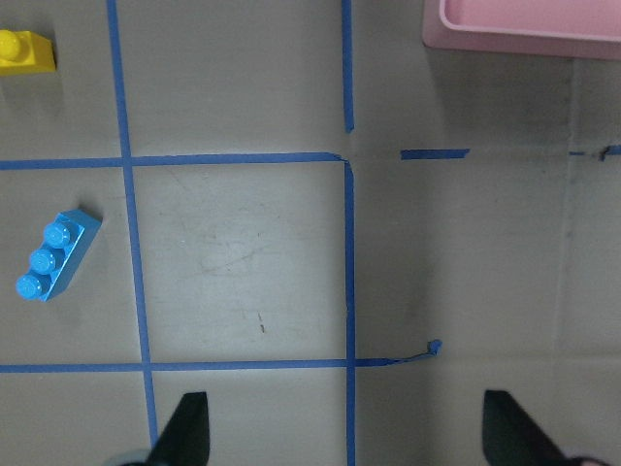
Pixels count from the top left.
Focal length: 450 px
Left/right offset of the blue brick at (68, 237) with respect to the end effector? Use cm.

26.1 left

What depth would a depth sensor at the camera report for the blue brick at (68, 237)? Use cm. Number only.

45.2

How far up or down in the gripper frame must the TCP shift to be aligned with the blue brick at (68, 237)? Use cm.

2.2 up

